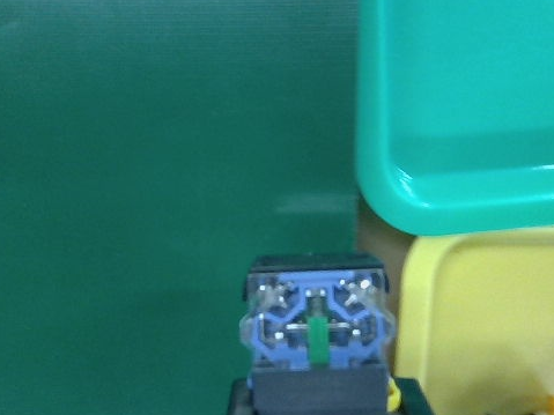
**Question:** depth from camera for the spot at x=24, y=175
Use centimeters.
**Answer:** Around 17.4 cm

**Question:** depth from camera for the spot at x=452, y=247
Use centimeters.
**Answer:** Around 26.5 cm

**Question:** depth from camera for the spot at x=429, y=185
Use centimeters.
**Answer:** Around 24.6 cm

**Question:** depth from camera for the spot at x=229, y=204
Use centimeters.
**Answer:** Around 18.2 cm

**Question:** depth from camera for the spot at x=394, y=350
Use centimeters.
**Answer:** Around 25.4 cm

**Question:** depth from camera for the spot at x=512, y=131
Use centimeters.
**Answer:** Around 25.7 cm

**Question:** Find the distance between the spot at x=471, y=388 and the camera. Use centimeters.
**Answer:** Around 28.0 cm

